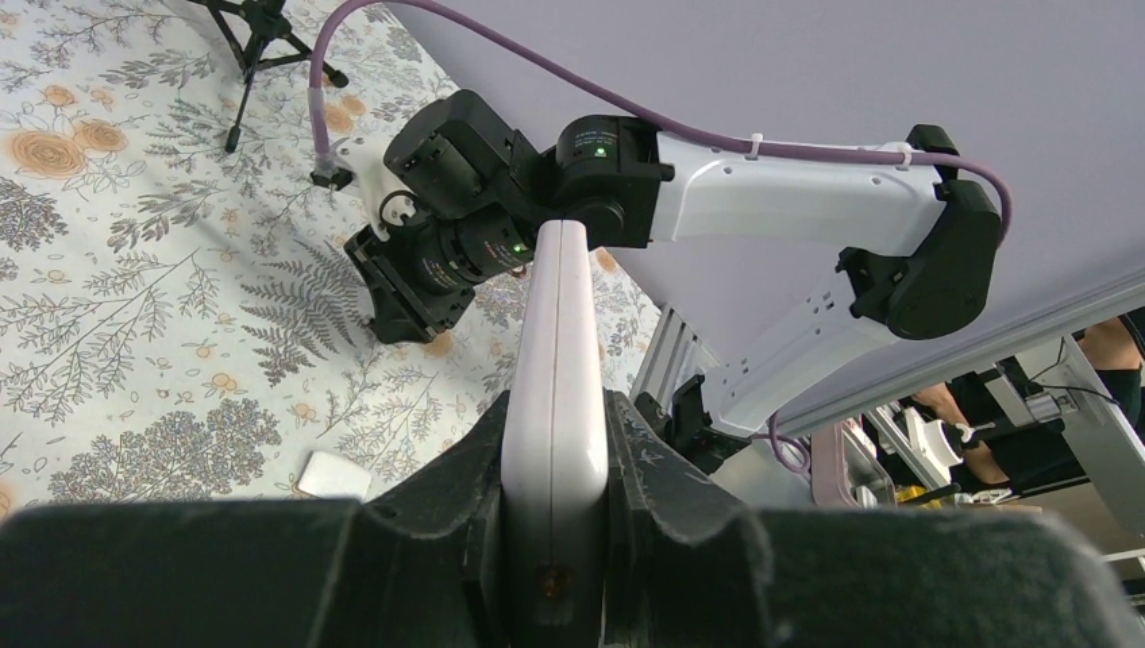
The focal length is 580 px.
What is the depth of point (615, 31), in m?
0.736
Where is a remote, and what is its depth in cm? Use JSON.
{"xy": [555, 338], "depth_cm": 11.7}
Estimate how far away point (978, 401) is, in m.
1.352
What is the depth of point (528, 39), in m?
0.784
